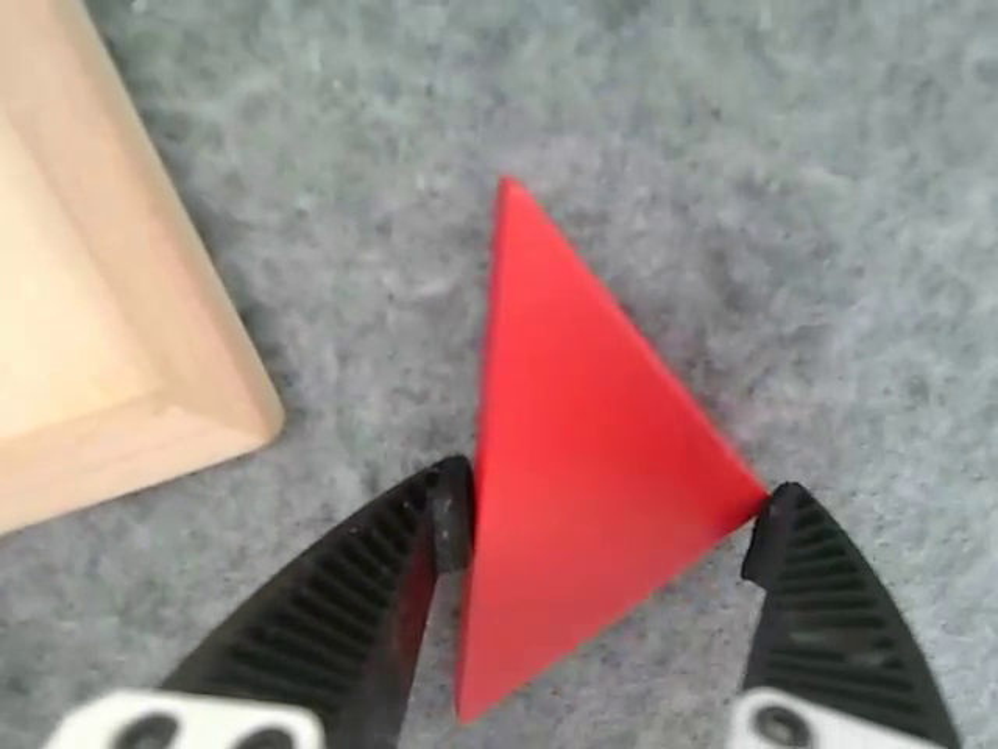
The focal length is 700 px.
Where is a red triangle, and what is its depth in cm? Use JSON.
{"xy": [608, 476], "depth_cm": 10.9}
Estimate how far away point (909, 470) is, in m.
0.128
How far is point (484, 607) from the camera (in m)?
0.118
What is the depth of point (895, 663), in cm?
8.1
